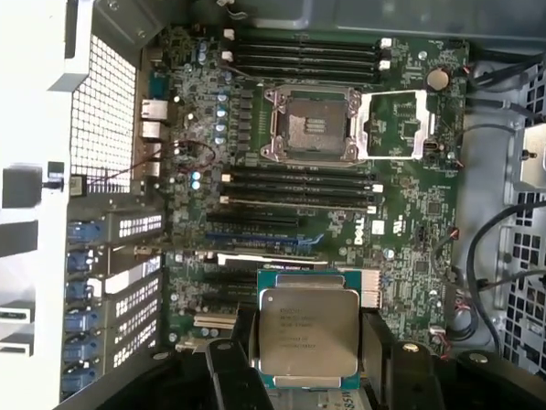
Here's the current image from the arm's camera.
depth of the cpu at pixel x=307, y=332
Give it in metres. 0.155 metres
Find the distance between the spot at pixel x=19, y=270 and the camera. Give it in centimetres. 39.1 centimetres
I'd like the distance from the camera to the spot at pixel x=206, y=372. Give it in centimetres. 10.3 centimetres
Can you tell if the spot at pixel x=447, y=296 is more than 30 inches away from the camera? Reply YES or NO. NO
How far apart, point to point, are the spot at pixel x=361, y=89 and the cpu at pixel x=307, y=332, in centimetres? 26.7 centimetres
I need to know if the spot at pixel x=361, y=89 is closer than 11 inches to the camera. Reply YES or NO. NO
